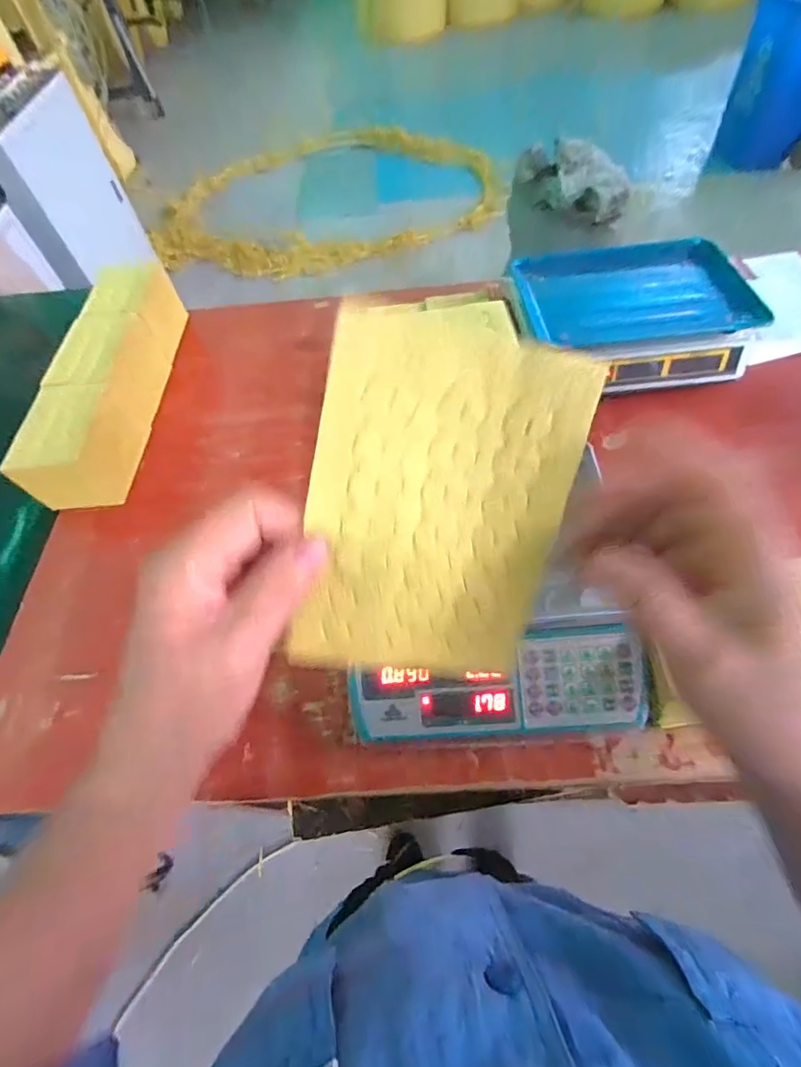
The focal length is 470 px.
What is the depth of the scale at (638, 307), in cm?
75.5
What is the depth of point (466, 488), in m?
0.21
